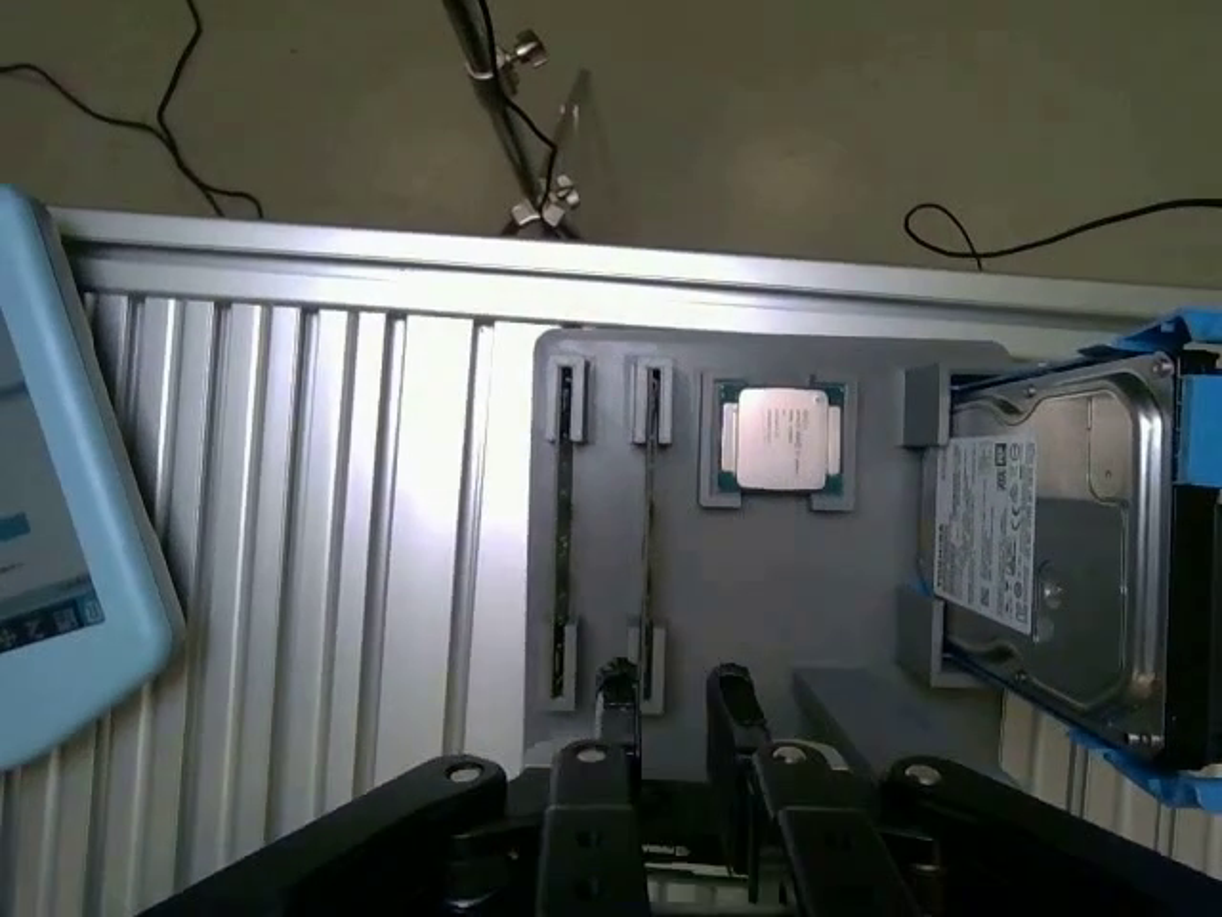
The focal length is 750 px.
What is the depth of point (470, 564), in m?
0.34
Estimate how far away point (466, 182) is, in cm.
114.7
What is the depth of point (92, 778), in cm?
33.7
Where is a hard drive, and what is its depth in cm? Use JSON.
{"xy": [1066, 553], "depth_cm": 21.0}
